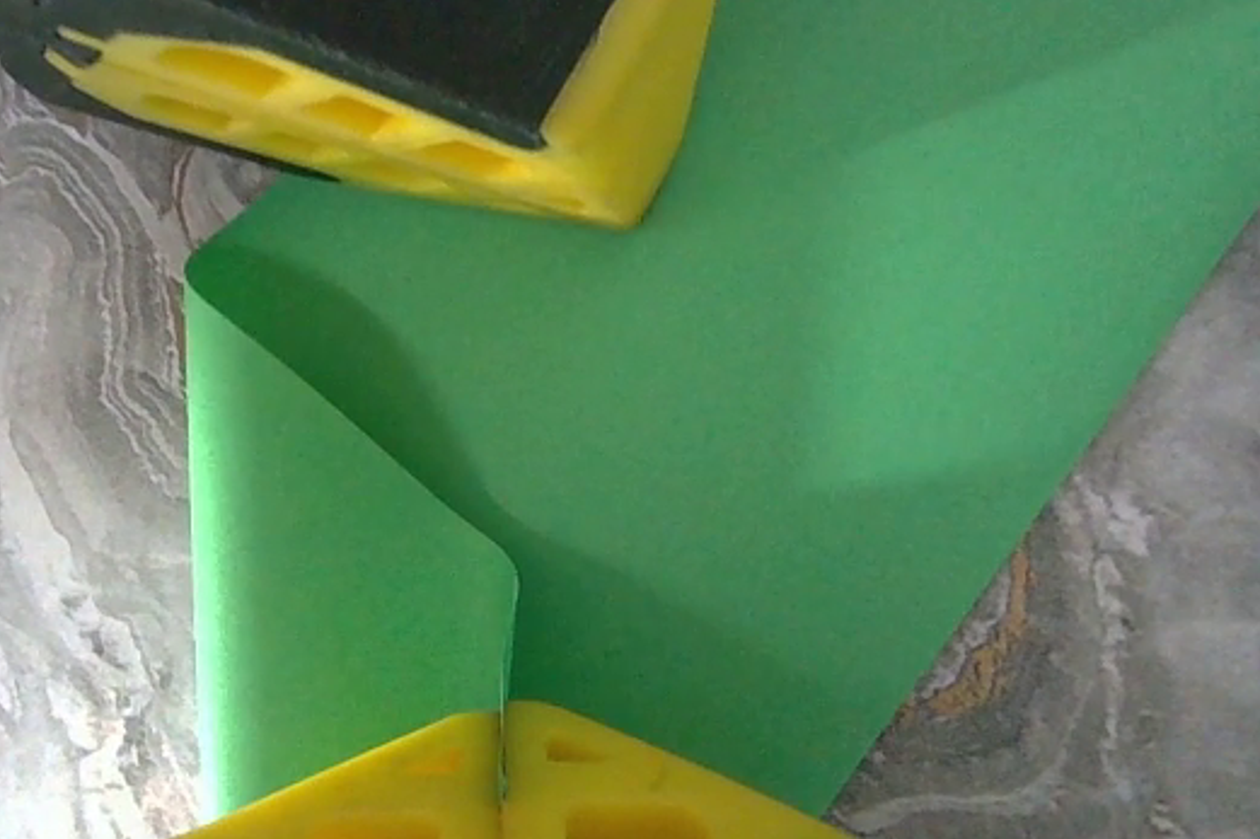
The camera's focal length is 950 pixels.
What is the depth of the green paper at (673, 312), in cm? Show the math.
True size ≈ 11.4 cm
Endpoints: (192, 311), (1178, 315)
Apparent size = √((1178 − 192)² + (315 − 311)²) = 986 px
Distance from the camera = focal length × true size / apparent size = 950 × 11.4 / 986 = 11.0 cm
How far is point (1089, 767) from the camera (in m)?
0.091
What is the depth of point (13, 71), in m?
0.095
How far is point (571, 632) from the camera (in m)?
0.106
